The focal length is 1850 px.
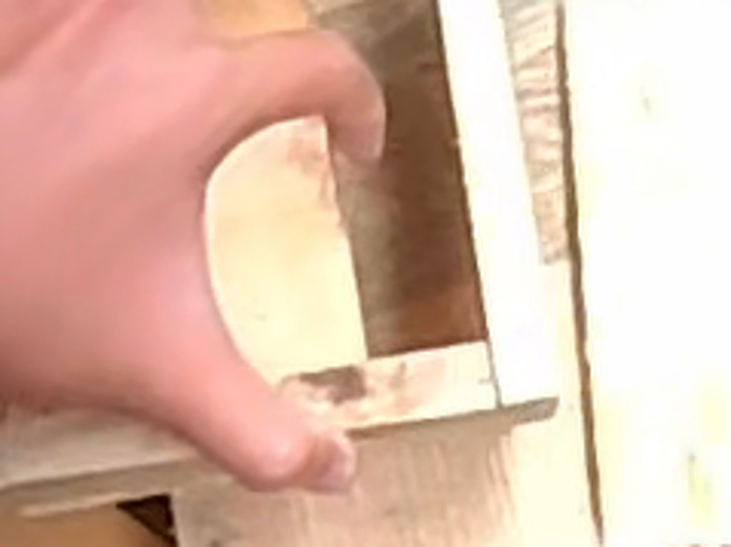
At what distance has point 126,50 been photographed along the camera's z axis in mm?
401

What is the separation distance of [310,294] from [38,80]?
13.3 cm

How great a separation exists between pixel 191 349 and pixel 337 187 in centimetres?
11.3

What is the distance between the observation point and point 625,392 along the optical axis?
507 millimetres

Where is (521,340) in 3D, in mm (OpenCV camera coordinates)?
(36, 16, 433)

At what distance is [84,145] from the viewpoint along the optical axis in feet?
1.26

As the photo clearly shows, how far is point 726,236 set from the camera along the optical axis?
511 millimetres

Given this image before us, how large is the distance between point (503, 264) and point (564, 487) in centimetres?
9.9

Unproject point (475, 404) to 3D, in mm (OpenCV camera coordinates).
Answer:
(26, 30, 430)

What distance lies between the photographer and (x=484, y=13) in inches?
17.55

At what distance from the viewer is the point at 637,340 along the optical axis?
50.9 centimetres

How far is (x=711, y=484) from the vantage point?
500 millimetres

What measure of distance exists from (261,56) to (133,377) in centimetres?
7.7

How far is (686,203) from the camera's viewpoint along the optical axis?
20.22 inches

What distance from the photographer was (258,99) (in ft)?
1.35

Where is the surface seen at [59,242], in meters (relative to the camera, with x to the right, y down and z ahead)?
(-0.061, -0.006, 0.378)
